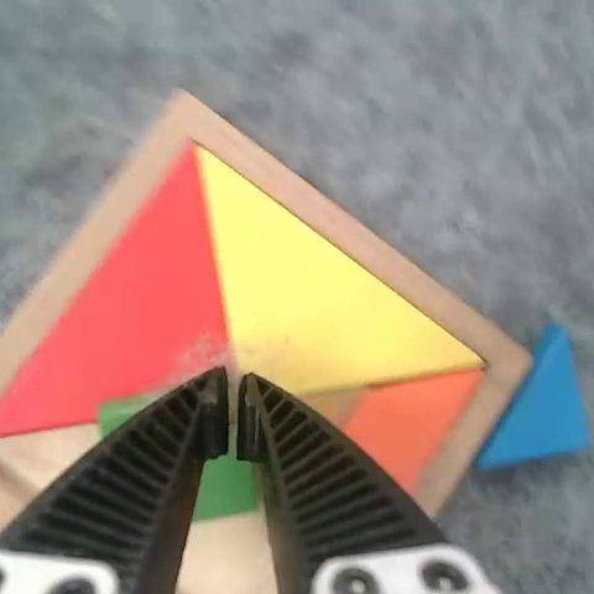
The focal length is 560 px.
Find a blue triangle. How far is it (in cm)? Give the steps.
Pixel: (542, 402)
Opposite edges: (517, 394), (589, 433)
Size in pixels = √((589 − 517)² + (433 − 394)²) = 82 px
Physical size ≈ 2.5 cm
Distance from the camera = focal length × physical size / size in pixels = 560 × 2.5 / 82 = 17.1 cm
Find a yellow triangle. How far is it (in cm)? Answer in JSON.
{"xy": [319, 297], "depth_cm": 15.8}
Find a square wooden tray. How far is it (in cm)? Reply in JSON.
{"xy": [60, 279], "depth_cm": 15.1}
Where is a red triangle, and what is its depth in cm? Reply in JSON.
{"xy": [128, 322], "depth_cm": 15.2}
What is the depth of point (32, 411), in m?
0.148
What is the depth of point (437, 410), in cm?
16.0
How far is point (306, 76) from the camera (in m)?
0.171
